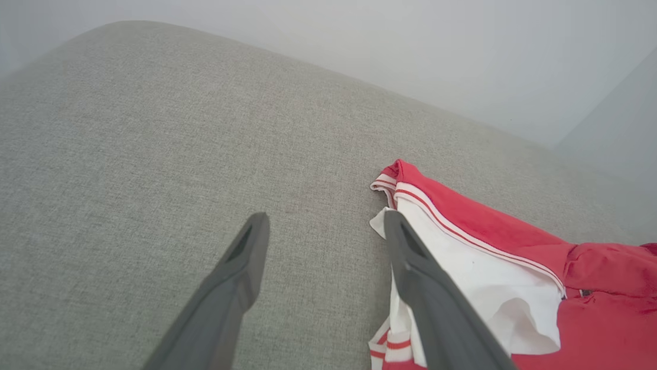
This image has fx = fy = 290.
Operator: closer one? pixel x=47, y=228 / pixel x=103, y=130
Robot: pixel x=47, y=228
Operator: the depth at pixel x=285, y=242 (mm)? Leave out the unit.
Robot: 217
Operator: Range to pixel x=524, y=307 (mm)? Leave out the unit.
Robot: 190
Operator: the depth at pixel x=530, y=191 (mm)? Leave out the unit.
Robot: 318
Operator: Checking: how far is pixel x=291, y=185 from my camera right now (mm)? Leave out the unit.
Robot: 246
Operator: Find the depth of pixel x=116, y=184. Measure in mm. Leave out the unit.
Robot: 211
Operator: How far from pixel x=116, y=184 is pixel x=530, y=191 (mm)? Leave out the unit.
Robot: 394
